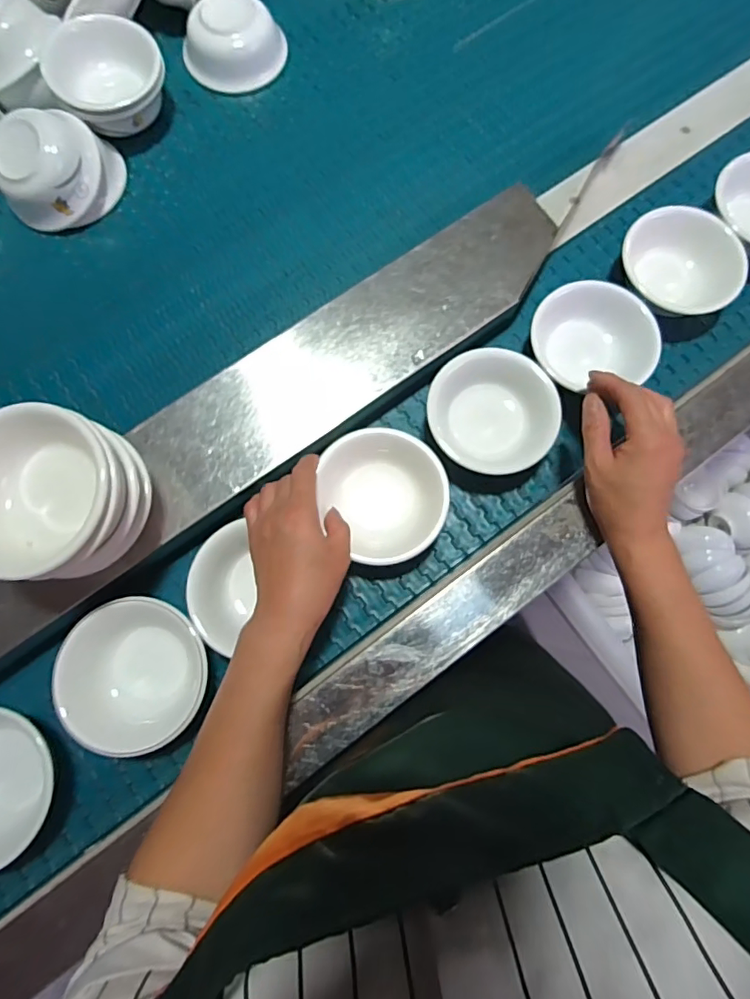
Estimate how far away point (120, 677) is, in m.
0.393
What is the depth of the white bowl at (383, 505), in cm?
45.3
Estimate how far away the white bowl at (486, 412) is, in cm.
46.8
